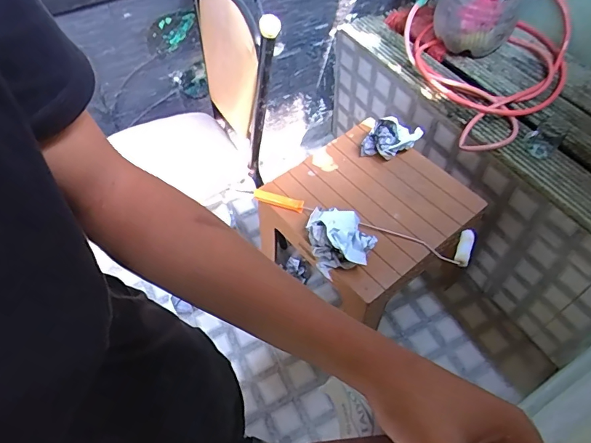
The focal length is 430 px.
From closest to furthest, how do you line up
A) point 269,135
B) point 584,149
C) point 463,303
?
1. point 584,149
2. point 463,303
3. point 269,135

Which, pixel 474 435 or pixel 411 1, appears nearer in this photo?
pixel 474 435

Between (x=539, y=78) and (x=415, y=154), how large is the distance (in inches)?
15.68

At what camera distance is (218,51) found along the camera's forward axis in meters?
1.068

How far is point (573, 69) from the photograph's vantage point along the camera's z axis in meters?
1.177

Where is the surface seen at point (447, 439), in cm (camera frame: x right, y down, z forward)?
(8.2, 11.8, 23.3)

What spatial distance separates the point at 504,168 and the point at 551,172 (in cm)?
10.8

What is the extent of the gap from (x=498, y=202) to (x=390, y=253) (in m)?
0.353

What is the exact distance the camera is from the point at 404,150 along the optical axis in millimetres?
1218

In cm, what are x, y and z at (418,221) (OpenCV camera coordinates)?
(32.3, 0.1, 112.9)

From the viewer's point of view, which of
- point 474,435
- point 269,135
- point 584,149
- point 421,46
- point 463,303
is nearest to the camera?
point 474,435

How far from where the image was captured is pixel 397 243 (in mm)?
1091

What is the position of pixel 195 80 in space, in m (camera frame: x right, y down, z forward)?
(-0.320, -0.449, 1.372)

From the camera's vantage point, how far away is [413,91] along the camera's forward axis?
1281mm

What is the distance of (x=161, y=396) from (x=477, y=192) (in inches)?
41.37

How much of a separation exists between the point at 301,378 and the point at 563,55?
1.196 meters

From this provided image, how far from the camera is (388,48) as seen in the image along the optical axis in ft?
4.495

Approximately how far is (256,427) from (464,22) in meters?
1.312

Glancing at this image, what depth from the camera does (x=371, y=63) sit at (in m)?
1.399

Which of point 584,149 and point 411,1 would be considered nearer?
point 584,149

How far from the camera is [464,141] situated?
1.141 m

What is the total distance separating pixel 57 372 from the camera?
258 mm
